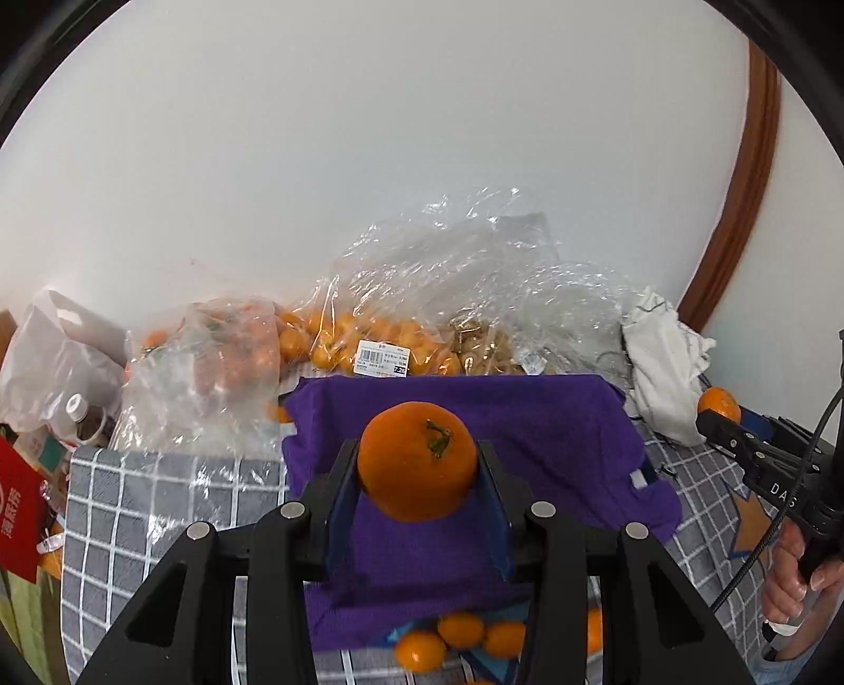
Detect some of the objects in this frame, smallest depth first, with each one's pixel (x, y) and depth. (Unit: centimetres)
clear plastic bag: [203, 381]; 25.1 cm
purple cloth: [572, 438]; 31.8 cm
white cloth: [668, 358]; 33.6 cm
clear plastic bag: [479, 283]; 38.0 cm

